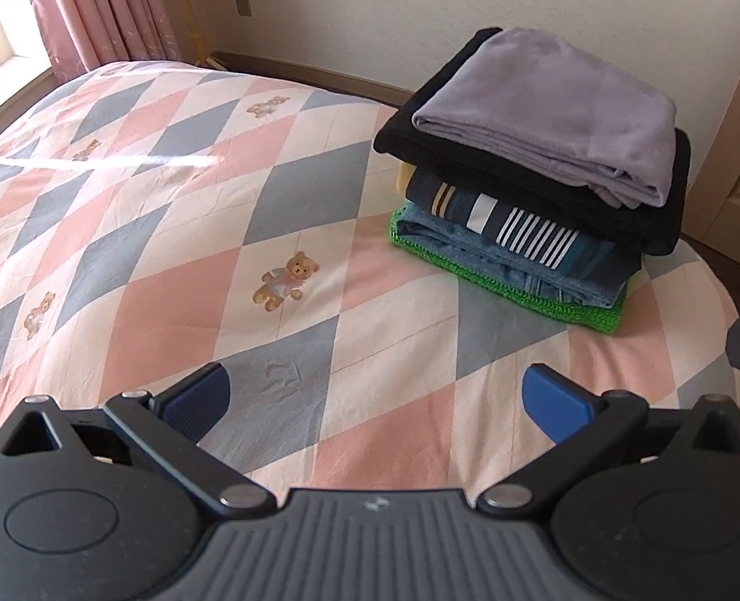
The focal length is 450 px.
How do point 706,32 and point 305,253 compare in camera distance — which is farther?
point 706,32

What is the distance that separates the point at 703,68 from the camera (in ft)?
2.88

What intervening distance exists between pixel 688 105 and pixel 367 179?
3.634 ft

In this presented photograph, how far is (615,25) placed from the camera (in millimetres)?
955

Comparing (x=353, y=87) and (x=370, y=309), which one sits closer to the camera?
(x=370, y=309)

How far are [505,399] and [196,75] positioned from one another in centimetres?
82.0

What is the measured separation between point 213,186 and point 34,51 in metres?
1.71

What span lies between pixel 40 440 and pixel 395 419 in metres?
0.35

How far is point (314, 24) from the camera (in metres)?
1.51

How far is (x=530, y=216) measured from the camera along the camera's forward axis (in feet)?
1.27

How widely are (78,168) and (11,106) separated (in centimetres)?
105.2

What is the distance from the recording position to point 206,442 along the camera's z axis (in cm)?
40.4

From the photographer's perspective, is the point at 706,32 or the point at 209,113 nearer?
the point at 209,113

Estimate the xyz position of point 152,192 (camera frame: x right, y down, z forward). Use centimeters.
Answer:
(-30.2, -14.4, 56.5)

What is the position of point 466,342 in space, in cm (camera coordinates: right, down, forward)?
(9.4, 4.1, 43.5)

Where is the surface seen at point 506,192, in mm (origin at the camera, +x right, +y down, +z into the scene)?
(122, -95, 384)

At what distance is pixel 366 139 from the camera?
23.68 inches

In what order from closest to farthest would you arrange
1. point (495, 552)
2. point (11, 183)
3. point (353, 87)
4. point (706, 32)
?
point (495, 552), point (11, 183), point (706, 32), point (353, 87)

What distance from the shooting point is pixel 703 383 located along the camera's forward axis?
0.37 metres

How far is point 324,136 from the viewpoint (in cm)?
60.7

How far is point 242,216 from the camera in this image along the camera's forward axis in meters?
0.52

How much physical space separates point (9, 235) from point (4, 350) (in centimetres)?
25.0

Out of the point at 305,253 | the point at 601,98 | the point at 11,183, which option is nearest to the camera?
the point at 601,98
